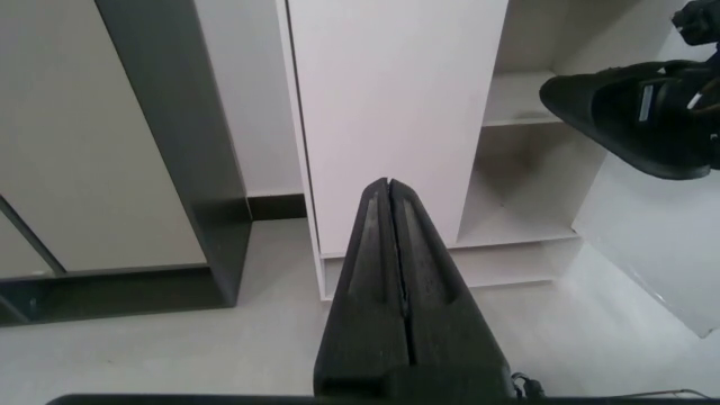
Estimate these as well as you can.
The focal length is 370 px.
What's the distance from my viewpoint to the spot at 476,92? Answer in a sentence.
The distance from the camera to the spot at 476,92 is 398 millimetres.
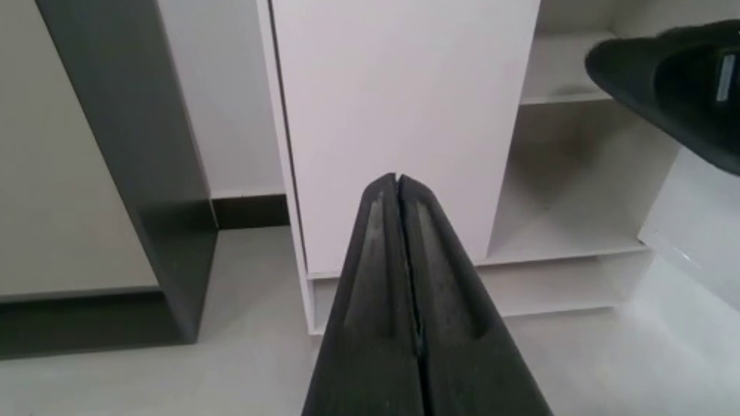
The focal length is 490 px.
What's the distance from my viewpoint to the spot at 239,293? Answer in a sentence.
The distance from the camera to the spot at 239,293 is 674 millimetres.
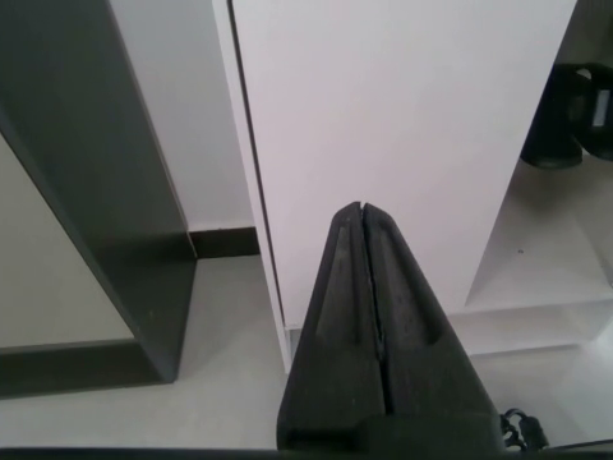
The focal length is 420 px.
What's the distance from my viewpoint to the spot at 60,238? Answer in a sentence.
The distance from the camera to the spot at 60,238 is 353 millimetres.
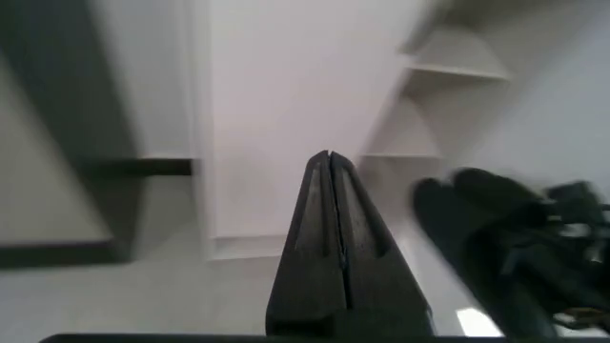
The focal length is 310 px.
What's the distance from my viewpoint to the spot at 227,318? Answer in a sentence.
The distance from the camera to the spot at 227,318 is 658 millimetres.
